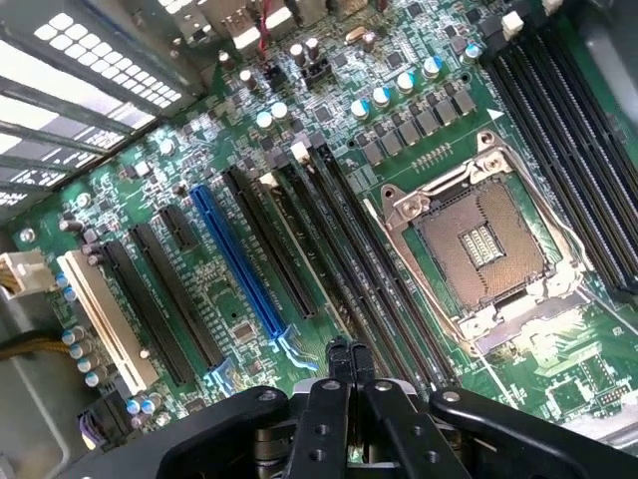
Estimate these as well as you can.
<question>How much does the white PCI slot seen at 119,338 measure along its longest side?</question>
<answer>0.085 metres</answer>
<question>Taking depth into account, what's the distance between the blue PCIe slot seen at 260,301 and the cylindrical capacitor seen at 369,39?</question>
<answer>0.143 metres</answer>
